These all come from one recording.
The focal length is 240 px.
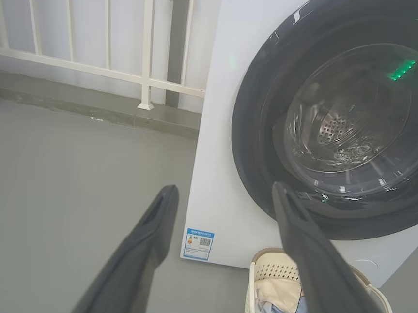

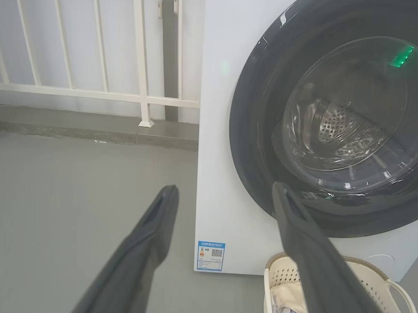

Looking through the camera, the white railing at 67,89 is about 116 cm away.
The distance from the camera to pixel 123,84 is 116 cm.
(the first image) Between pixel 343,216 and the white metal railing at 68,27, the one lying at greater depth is the white metal railing at 68,27.
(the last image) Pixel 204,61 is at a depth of 38 cm.
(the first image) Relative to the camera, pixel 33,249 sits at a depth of 60 cm.
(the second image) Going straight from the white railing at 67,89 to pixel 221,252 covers 106 cm.
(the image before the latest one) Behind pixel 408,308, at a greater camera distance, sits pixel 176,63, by 47 cm.
